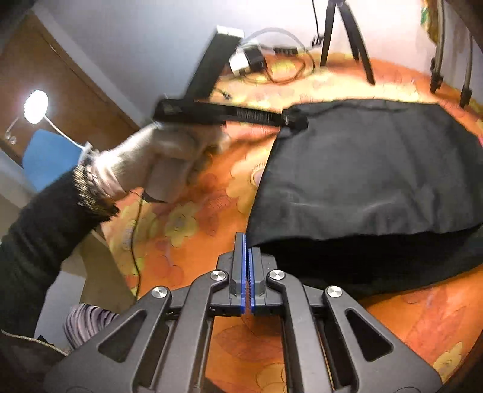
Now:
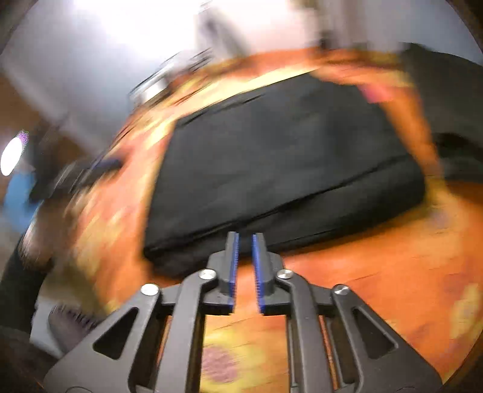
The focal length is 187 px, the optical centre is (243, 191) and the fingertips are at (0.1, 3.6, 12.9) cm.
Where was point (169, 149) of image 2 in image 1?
[289, 136]
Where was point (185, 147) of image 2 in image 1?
[311, 139]
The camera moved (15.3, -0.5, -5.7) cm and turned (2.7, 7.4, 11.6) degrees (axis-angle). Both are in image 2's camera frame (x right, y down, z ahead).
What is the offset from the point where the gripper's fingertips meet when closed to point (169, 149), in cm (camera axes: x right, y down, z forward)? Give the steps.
In image 1: (289, 136)
Lens distortion: too large to triangulate
Estimated depth ≈ 30.0 cm
Right of the camera ≈ -12.7 cm
Down from the camera ≈ -7.3 cm
From the fingertips = (right, down, depth) − fingertips = (-12.7, -7.3, 30.0) − (0.1, 3.6, 12.9) = (-12.8, -10.9, 17.1) cm
If I closed now, would that point be between the fingertips? no
